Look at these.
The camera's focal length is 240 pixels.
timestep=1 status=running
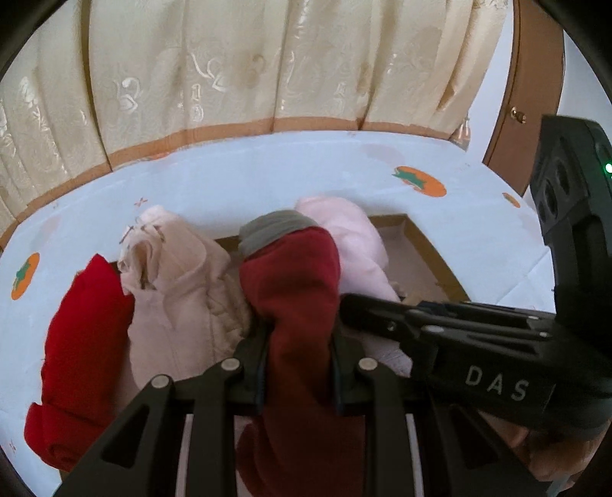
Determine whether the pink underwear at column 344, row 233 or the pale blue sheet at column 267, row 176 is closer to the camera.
the pink underwear

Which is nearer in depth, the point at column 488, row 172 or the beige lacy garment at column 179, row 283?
the beige lacy garment at column 179, row 283

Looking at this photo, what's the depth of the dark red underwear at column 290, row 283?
about 9.8 cm

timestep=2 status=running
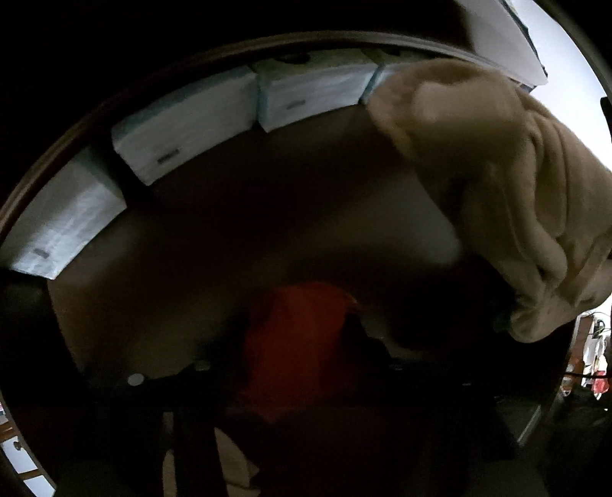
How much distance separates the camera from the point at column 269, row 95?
about 11.9 cm

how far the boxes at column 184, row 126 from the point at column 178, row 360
about 14.3 cm

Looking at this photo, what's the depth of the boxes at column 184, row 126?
about 11.0 cm

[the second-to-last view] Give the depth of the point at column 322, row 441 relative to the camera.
about 6.9 cm

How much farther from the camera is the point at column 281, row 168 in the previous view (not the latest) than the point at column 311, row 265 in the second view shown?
14.9 cm

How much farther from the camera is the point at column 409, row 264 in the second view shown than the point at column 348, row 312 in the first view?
4.7 cm

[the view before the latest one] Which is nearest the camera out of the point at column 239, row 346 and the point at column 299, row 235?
the point at column 239, row 346

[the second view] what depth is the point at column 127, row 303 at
about 12.5 cm

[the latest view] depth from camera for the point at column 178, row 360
about 12.4 cm

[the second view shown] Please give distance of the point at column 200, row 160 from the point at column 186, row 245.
about 6.6 cm

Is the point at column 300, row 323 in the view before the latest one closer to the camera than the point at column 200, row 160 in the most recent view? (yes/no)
yes

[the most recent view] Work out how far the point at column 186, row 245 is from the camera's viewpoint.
about 14.0 cm

